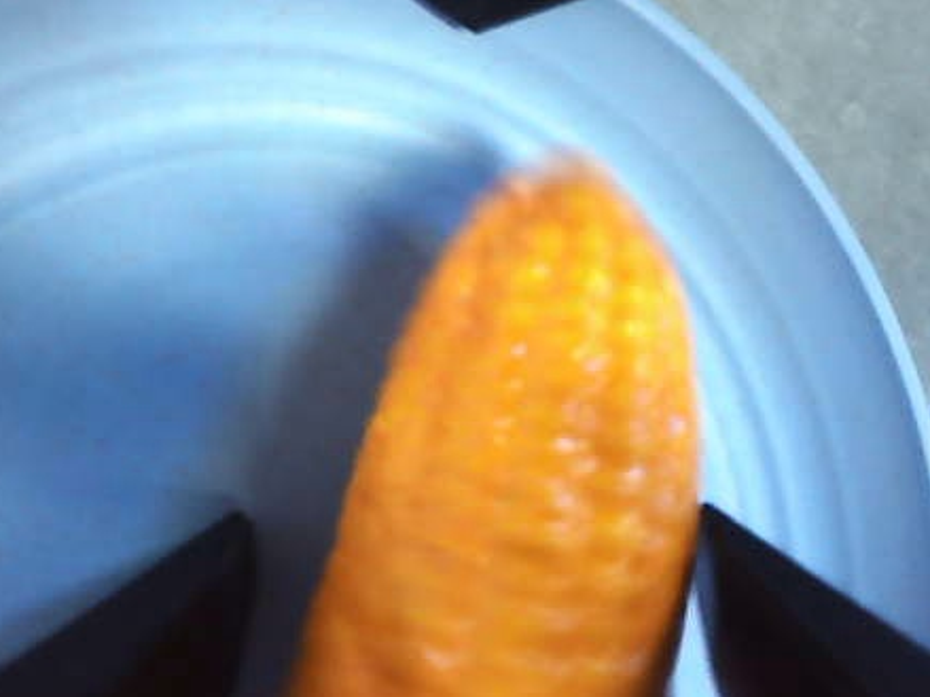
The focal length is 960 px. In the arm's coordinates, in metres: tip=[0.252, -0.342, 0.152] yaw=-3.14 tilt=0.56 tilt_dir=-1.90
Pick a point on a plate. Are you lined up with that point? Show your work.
Plate: pixel (39, 219)
Spot straight below the gripper: (483, 535)
Offset right in the picture ≈ -0.057 m
Offset up in the picture ≈ 0.041 m
Picture right, in the arm's axes = (cos(yaw), sin(yaw)) = (cos(-3.14), sin(-3.14)) = (-1.000, -0.002)
Picture up, in the arm's axes = (-sin(yaw), cos(yaw)) = (0.002, -1.000)
Move = offset right × picture right + offset up × picture up = -0.057 × (-1.000, -0.002) + 0.041 × (0.002, -1.000) = (0.057, -0.041) m
Target = tip + move = (0.252, -0.342) + (0.057, -0.041) = (0.309, -0.383) m
Distance to move = √(0.057² + (-0.041)²) = 0.070 m
Lined up (within 0.02 m)? 0.070 ≥ 0.02, so no
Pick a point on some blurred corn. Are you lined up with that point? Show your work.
Blurred corn: pixel (513, 496)
Spot straight below the gripper: (483, 535)
Offset right in the picture ≈ 0.000 m
Offset up in the picture ≈ 0.006 m
Picture right, in the arm's axes = (cos(yaw), sin(yaw)) = (cos(-3.14), sin(-3.14)) = (-1.000, -0.002)
Picture up, in the arm's axes = (-sin(yaw), cos(yaw)) = (0.002, -1.000)
Move = offset right × picture right + offset up × picture up = 0.000 × (-1.000, -0.002) + 0.006 × (0.002, -1.000) = (0.000, -0.006) m
Target = tip + move = (0.252, -0.342) + (0.000, -0.006) = (0.252, -0.348) m
Distance to move = √(0.000² + (-0.006)²) = 0.006 m
Lined up (within 0.02 m)? 0.006 < 0.02, so yes
